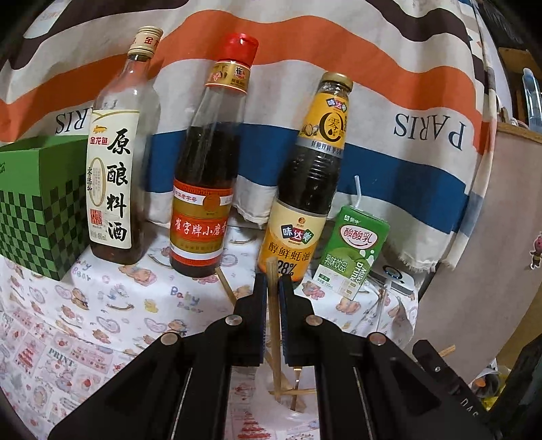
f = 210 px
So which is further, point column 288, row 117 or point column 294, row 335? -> My answer is point column 288, row 117.
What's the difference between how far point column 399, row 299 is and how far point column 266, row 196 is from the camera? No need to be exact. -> Point column 399, row 299 is 2 inches farther back.
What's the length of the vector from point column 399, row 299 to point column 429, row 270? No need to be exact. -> approx 4 inches
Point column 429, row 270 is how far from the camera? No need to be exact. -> Roughly 8 inches.
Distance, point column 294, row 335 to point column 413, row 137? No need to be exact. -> Estimated: 11 inches.
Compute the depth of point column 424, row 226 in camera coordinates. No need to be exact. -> 7 inches.
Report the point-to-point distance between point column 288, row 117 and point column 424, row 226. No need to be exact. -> About 7 inches apart.
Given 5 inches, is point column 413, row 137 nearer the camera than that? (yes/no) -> no
